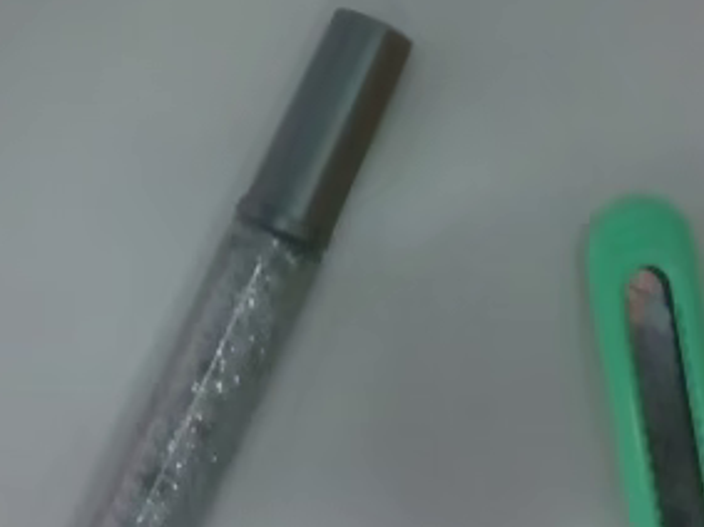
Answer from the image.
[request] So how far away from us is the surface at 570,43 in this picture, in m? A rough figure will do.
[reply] Along the camera's viewing axis, the surface at 570,43 is 0.21m out.
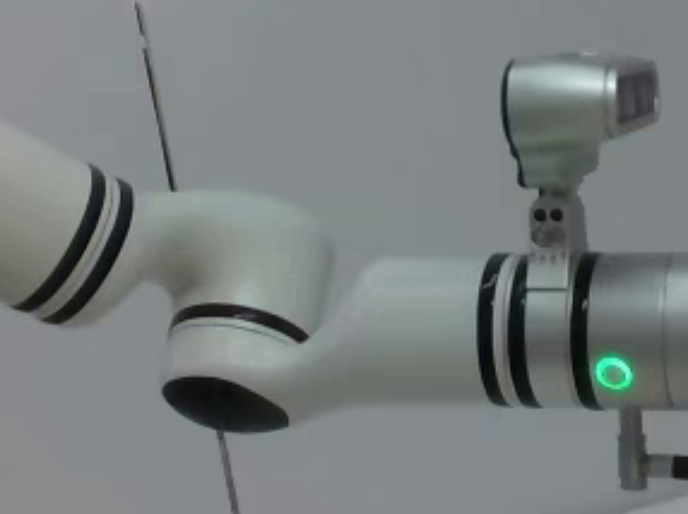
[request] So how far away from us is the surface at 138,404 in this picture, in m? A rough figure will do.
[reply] Along the camera's viewing axis, the surface at 138,404 is 0.91m out.
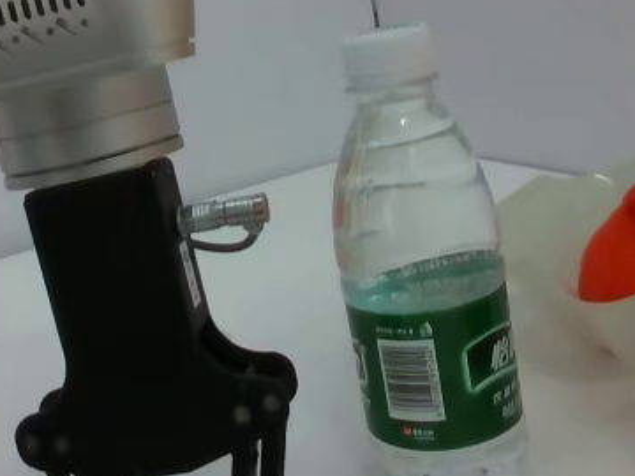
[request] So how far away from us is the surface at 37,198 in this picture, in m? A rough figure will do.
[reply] Along the camera's viewing axis, the surface at 37,198 is 0.30m out.
